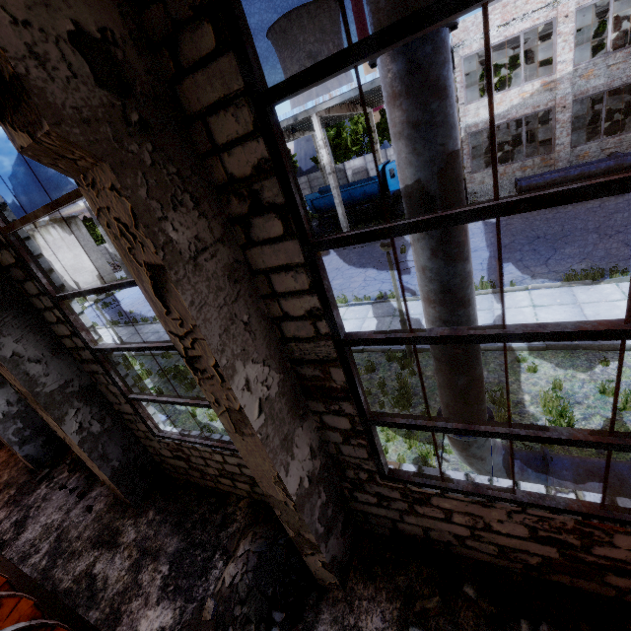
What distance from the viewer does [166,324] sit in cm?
254

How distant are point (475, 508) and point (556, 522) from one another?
2.36ft

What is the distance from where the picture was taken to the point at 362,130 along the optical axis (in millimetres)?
43312

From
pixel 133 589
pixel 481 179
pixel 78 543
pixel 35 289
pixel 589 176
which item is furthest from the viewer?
pixel 481 179

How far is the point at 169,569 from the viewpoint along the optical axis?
5.19 metres

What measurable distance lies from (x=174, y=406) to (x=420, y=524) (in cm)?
853

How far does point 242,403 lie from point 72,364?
456 cm

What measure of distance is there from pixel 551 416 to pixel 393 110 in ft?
20.0

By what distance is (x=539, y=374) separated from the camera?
683 cm

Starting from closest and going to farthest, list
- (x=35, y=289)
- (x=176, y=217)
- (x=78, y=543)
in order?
(x=176, y=217)
(x=35, y=289)
(x=78, y=543)

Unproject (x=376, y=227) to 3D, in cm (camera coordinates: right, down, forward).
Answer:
(45, -66, 236)

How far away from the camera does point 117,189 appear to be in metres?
1.98

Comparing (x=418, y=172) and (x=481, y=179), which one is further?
(x=481, y=179)

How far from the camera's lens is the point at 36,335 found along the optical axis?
5.12 m

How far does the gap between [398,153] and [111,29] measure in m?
2.28

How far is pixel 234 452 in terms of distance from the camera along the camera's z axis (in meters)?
5.13

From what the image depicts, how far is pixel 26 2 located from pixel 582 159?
864 inches

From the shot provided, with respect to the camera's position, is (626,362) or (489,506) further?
(626,362)

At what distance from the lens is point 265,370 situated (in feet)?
10.1

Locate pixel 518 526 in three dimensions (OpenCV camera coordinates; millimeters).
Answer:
(2167, 2262, 3375)

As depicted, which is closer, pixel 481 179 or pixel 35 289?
pixel 35 289

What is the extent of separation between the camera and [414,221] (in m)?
2.19

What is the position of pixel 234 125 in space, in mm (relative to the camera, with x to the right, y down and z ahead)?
(-593, -1383, 2299)
